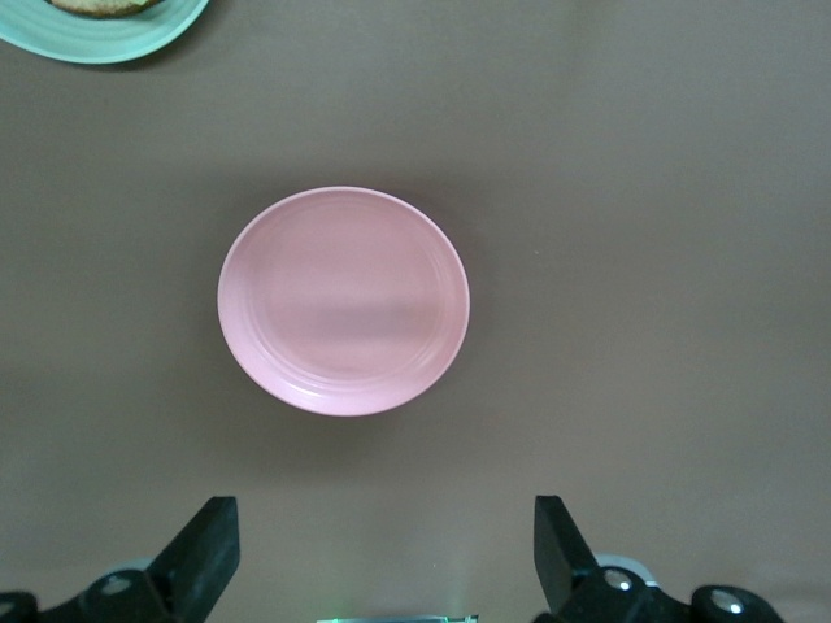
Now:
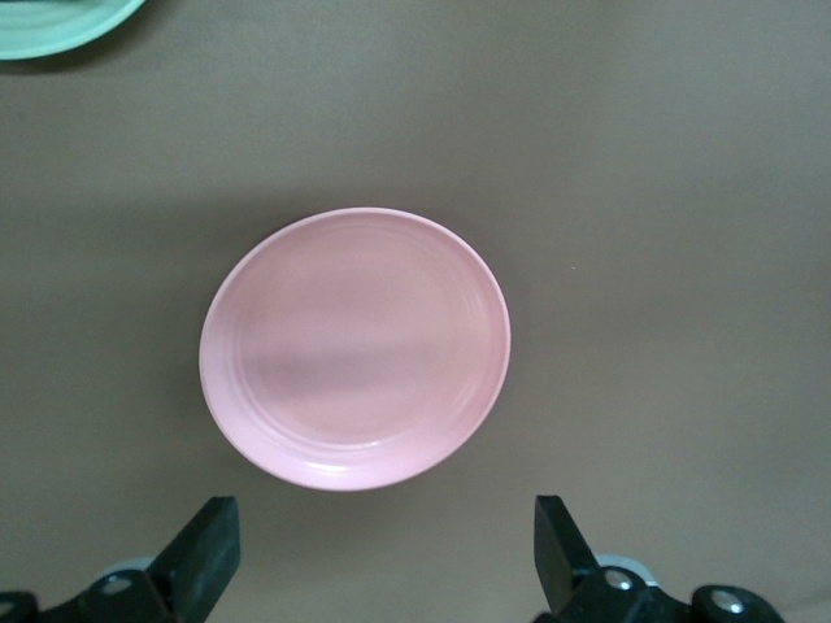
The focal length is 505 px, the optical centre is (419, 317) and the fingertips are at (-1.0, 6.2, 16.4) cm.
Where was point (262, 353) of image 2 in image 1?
[269, 297]
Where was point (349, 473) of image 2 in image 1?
[333, 401]
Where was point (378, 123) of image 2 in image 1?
[370, 119]
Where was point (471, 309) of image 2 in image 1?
[439, 281]
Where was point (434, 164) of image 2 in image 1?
[415, 155]
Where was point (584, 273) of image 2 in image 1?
[547, 259]
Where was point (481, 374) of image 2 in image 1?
[444, 336]
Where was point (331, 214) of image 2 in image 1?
[324, 190]
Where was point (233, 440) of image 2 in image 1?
[242, 364]
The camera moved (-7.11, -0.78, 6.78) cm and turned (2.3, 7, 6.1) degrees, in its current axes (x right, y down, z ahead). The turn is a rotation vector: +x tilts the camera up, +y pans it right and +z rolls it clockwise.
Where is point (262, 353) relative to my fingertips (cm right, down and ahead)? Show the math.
Same point in image 1: (269, 297)
Lens distortion: small
Without the rotation = (269, 297) rotated by (-2.3, -7, -6.1) degrees = (199, 337)
Shift in x = 199 - 262 = -63 px
Pixels from centre = 199 - 419 = -220 px
Depth = (focal length · move right - pixels from centre · move ahead) / shift = (505 · (-7.11) - (-220) · 6.78) / (-63) = (-3590.55 - (-1491.6)) / (-63) = -2098.95 / (-63) = 33.3 cm
Right of the camera = (x - centre x) · depth / focal length = (262 - 419) · 33.3 / 505 = -10.4 cm
Down from the camera = (y - centre y) · depth / focal length = (353 - 317) · 33.3 / 505 = 2.4 cm
Offset = (right, down, depth) - fingertips = (-10.4, 2.4, 33.3) - (-1.0, 6.2, 16.4) = (-9.4, -3.8, 16.9) cm
Is that point where the fingertips would close? no
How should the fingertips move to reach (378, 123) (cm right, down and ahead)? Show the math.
Same point in image 1: (370, 119)
Lens distortion: small
Without the rotation = (370, 119) rotated by (-2.3, -7, -6.1) degrees = (288, 148)
Shift in x = 288 - 378 = -90 px
Pixels from centre = 288 - 419 = -131 px
Depth = (focal length · move right - pixels from centre · move ahead) / shift = (505 · (-7.11) - (-131) · 6.78) / (-90) = (-3590.55 - (-888.18)) / (-90) = -2702.37 / (-90) = 30.0 cm
Right of the camera = (x - centre x) · depth / focal length = (378 - 419) · 30.0 / 505 = -2.4 cm
Down from the camera = (y - centre y) · depth / focal length = (123 - 317) · 30.0 / 505 = -11.5 cm
Offset = (right, down, depth) - fingertips = (-2.4, -11.5, 30.0) - (-1.0, 6.2, 16.4) = (-1.4, -17.7, 13.6) cm
Is that point where the fingertips would close? no
